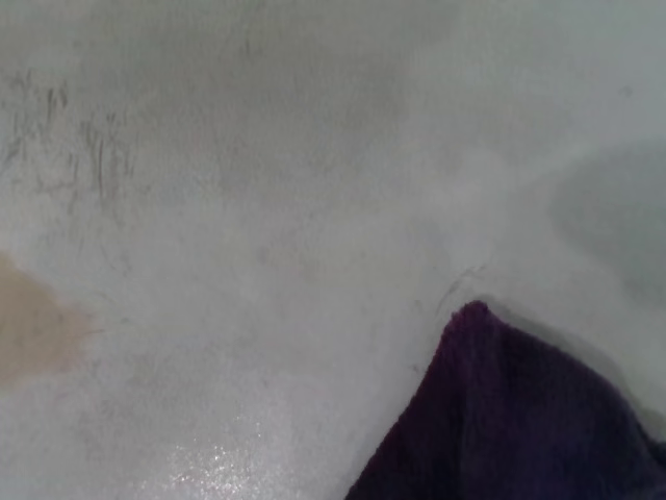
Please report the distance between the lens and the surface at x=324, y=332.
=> 19.5 centimetres
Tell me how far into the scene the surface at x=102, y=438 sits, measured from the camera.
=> 19.5 centimetres
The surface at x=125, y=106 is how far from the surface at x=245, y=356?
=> 9.4 centimetres
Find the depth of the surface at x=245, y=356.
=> 19.6 centimetres
